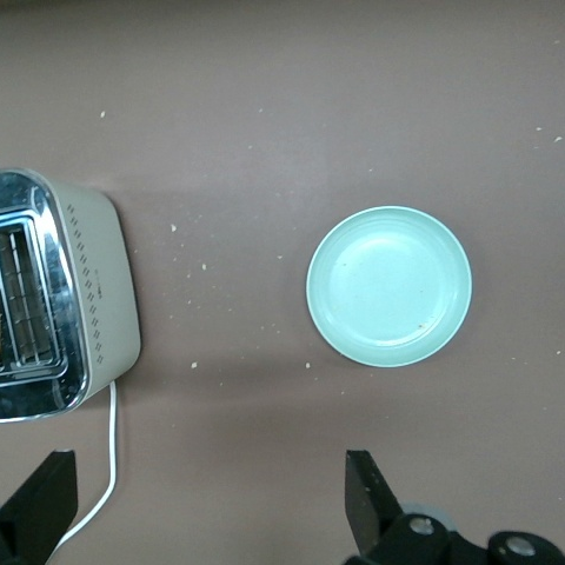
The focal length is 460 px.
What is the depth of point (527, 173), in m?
0.55
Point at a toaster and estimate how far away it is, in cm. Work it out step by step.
Location: (45, 236)
Edge pixels: (3, 170), (59, 413)
Apparent size = √((59 − 3)² + (413 − 170)²) = 249 px
Physical size ≈ 24.1 cm
Depth = focal length × physical size ÷ apparent size = 460 × 24.1 ÷ 249 = 44.5 cm
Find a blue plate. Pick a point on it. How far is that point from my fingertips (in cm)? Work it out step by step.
Where the fingertips would meet: pixel (213, 460), depth ≈ 16.4 cm
Blue plate: pixel (387, 283), depth ≈ 57.2 cm
Ahead = object depth − fingertip depth = 57.2 − 16.4 = 40.8 cm
Right of the fingertips ≈ 19.4 cm
Down from the fingertips ≈ -6.8 cm
Straight-line distance = √(ahead² + right² + down²) = √(40.8² + 19.4² + (-6.8)²) = 45.7 cm
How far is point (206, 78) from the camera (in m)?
0.58
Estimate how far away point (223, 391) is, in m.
0.61
